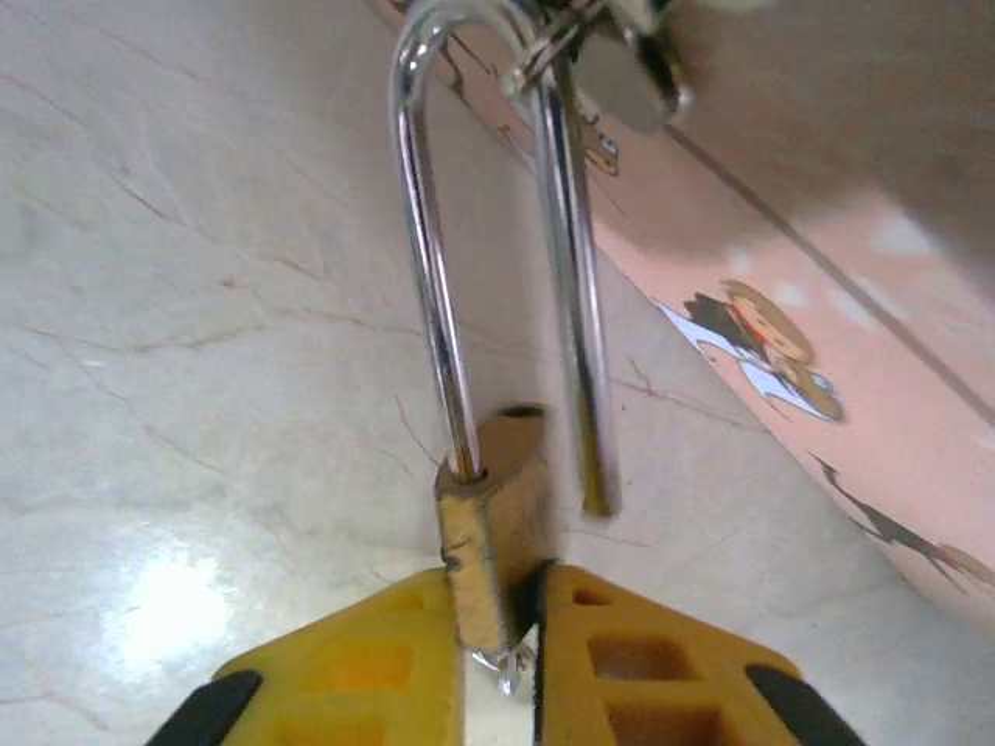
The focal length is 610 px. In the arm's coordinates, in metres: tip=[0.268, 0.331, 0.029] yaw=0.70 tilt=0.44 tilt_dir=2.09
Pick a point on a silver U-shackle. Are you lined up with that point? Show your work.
Silver U-shackle: pixel (415, 66)
Where the gripper would land: (500, 605)
Offset right in the image ≈ -0.011 m
Offset up in the image ≈ 0.072 m
Image right, in the arm's axes = (cos(yaw), sin(yaw)) = (cos(0.70), sin(0.70)) = (0.765, 0.644)
Image up, in the arm's axes = (-sin(yaw), cos(yaw)) = (-0.644, 0.765)
Move = offset right · image right + offset up · image up = -0.011 · (0.765, 0.644) + 0.072 · (-0.644, 0.765) = (-0.055, 0.048) m
New position = tip + move = (0.268, 0.331) + (-0.055, 0.048) = (0.213, 0.379) m
Length of the move = √((-0.055)² + 0.048²) = 0.073 m
Lined up (within 0.02 m)? 0.073 ≥ 0.02, so no
